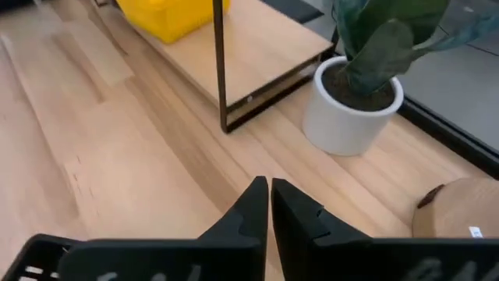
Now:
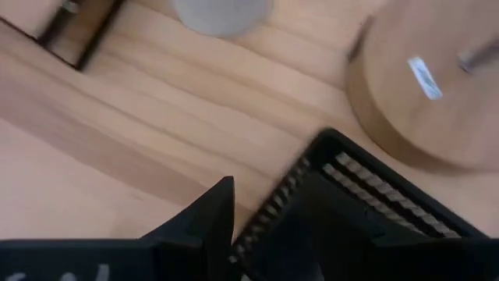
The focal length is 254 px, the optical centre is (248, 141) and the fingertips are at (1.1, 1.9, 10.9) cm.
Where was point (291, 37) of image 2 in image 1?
[376, 173]
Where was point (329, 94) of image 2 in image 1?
[397, 224]
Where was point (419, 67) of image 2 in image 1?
[475, 232]
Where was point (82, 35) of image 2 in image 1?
[241, 114]
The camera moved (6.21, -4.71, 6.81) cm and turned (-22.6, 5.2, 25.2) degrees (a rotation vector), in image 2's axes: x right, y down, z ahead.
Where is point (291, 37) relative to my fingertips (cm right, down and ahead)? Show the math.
Same point in image 1: (376, 173)
Lens distortion: small
With the camera's turn undone = (376, 173) rotated by (22.6, -5.2, -25.2) degrees = (336, 19)
Shift in x = 336 - 291 = 45 px
Pixels from centre = 336 - 248 = 88 px
Depth = (focal length × move right - pixels from centre × move ahead) / shift = (254 × 6.21 - 88 × 6.81) / 45 = (1577.34 - 599.28) / 45 = 978.06 / 45 = 21.7 cm
Right of the camera = (x - centre x) × depth / focal length = (291 - 248) × 21.7 / 254 = 3.7 cm
Down from the camera = (y - centre y) × depth / focal length = (37 - 141) × 21.7 / 254 = -8.9 cm
Offset = (right, down, depth) - fingertips = (3.7, -8.9, 21.7) - (1.1, 1.9, 10.9) = (2.6, -10.8, 10.8) cm
Between the fingers? no
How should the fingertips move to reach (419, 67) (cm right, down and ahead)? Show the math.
Same point in image 1: (475, 232)
Lens distortion: small
With the camera's turn undone = (475, 232) rotated by (22.6, -5.2, -25.2) degrees = (434, 36)
Shift in y = 36 - 67 = -31 px
Pixels from centre = 36 - 141 = -105 px
Depth = (focal length × move down - pixels from centre × move ahead) / shift = (254 × (-4.71) - (-105) × 6.81) / (-31) = (-1196.34 - (-715.05)) / (-31) = -481.29 / (-31) = 15.5 cm
Right of the camera = (x - centre x) × depth / focal length = (419 - 248) × 15.5 / 254 = 10.4 cm
Down from the camera = (y - centre y) × depth / focal length = (67 - 141) × 15.5 / 254 = -4.5 cm
Offset = (right, down, depth) - fingertips = (10.4, -4.5, 15.5) - (1.1, 1.9, 10.9) = (9.3, -6.4, 4.6) cm
Between the fingers? no
